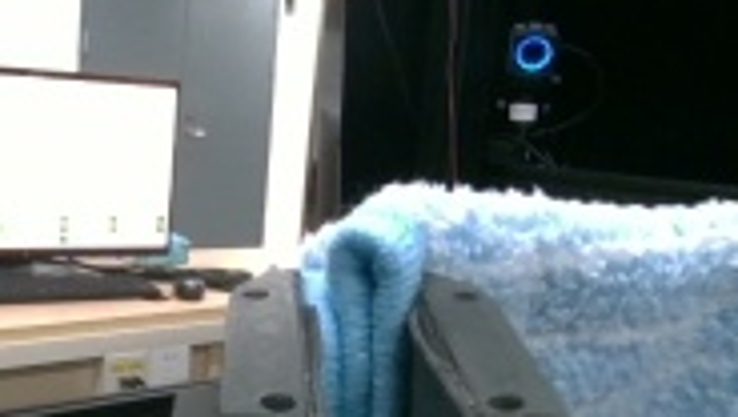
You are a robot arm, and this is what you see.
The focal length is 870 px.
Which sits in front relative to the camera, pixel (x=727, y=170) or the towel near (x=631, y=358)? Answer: The towel near (x=631, y=358)
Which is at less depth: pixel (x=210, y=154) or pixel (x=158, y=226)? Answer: Pixel (x=158, y=226)
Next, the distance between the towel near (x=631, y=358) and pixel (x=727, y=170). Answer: 1.19 metres
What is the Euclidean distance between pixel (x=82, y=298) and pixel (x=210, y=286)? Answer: 0.29 metres
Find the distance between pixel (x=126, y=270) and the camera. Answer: 1.70 metres
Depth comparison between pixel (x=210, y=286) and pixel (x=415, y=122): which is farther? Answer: Pixel (x=210, y=286)
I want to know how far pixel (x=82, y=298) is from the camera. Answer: 1.50 metres
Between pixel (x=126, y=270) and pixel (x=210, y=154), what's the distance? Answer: 2.98 metres
